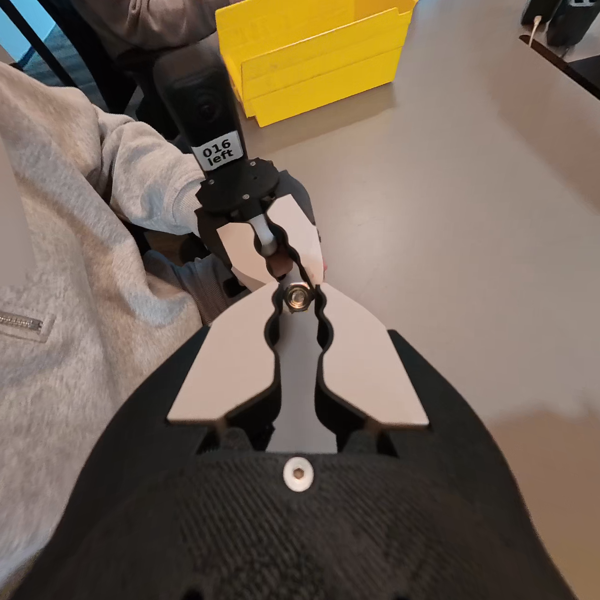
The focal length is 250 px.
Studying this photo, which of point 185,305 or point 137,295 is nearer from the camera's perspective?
point 137,295

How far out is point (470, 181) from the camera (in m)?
0.35

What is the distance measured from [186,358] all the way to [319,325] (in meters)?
0.05

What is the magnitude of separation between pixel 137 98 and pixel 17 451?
124.6cm

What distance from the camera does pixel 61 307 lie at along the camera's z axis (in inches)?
8.24

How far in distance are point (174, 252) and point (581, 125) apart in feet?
2.64

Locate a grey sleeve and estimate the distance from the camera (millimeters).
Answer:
(139, 188), 318 millimeters

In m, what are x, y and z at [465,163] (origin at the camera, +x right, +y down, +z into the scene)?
(0.237, -0.196, 0.361)

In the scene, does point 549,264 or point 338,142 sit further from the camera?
point 338,142

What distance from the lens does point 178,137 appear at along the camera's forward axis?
451mm

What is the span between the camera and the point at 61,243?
22.4 centimetres

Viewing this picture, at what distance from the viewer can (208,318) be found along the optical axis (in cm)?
36.9

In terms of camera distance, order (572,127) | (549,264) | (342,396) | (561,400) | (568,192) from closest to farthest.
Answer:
(342,396), (561,400), (549,264), (568,192), (572,127)

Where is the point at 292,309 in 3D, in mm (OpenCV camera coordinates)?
(-4, 5, 141)

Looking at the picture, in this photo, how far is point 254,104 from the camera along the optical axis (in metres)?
0.42

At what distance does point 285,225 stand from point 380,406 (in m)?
0.16

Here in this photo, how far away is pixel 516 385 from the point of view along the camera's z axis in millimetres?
237

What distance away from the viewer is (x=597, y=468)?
205mm
